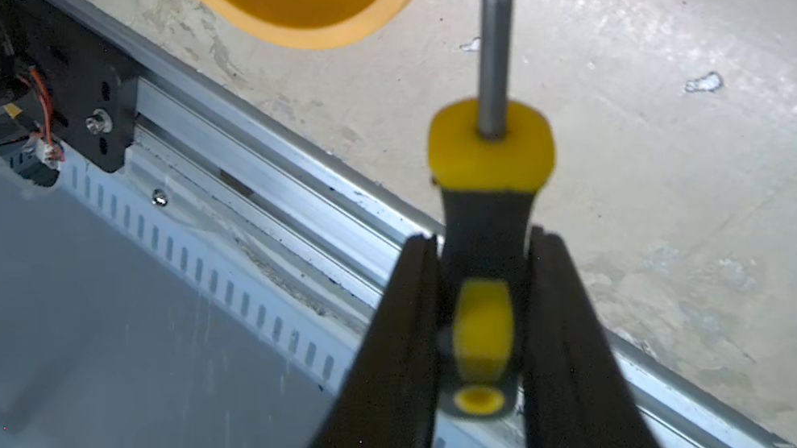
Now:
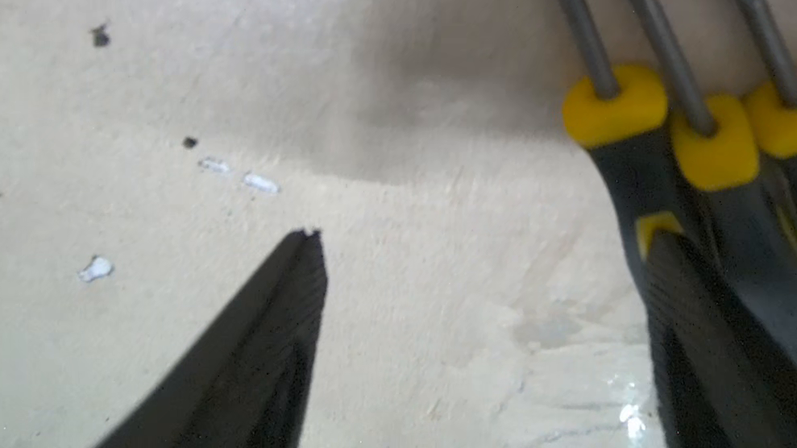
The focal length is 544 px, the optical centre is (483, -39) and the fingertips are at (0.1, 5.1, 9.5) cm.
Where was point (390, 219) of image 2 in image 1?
out of view
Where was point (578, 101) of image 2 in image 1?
out of view
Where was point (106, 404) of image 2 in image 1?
[608, 203]
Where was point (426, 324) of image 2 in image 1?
out of view
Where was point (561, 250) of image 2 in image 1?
out of view
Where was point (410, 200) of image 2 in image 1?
out of view
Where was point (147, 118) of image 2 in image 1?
out of view
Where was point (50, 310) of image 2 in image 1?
[639, 104]
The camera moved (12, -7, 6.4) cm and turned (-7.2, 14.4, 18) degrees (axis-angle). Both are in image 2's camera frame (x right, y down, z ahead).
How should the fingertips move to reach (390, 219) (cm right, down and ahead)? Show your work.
In image 1: out of view, so can't triangulate
Depth by eye ≈ 11.5 cm
Right of the camera ≈ -2.0 cm
Down from the camera ≈ 5.1 cm
Offset = (right, down, depth) - fingertips = (-2.0, 5.1, 11.5) - (0.1, 5.1, 9.5) = (-2.1, 0.0, 2.0) cm
Is that point where the fingertips would close? no
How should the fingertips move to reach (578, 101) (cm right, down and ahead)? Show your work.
In image 1: out of view, so can't triangulate
Depth by eye ≈ 9.2 cm
Right of the camera ≈ 1.6 cm
Down from the camera ≈ 2.2 cm
Offset = (right, down, depth) - fingertips = (1.6, 2.2, 9.2) - (0.1, 5.1, 9.5) = (1.5, -2.9, -0.3) cm
Is that point where the fingertips would close? no
